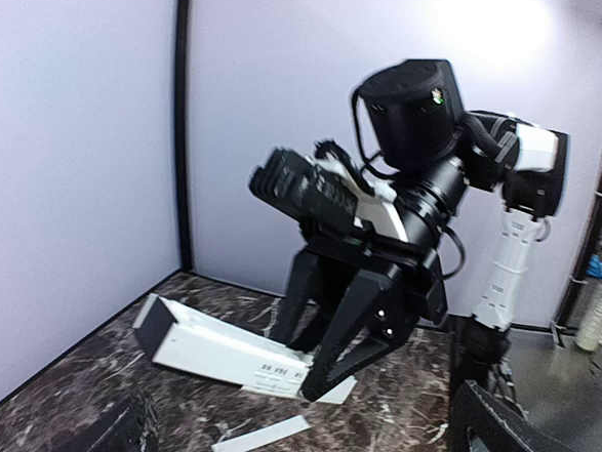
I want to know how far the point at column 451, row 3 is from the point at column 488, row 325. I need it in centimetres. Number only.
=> 54.3
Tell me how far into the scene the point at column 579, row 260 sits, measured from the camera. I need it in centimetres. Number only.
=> 58.1
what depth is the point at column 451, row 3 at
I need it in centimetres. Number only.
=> 48.7
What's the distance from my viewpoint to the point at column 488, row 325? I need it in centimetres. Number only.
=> 48.9
